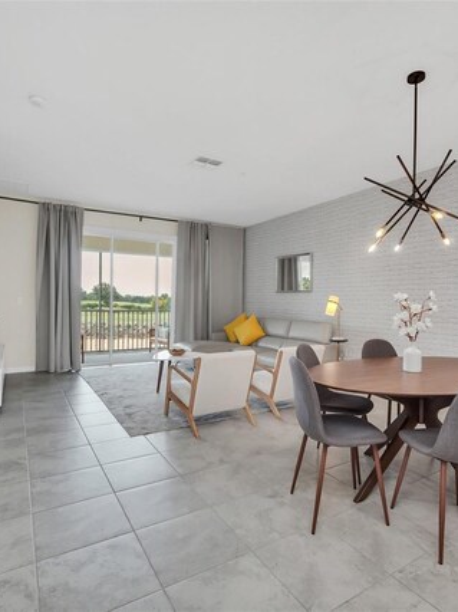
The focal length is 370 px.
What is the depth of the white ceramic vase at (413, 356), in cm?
252.0
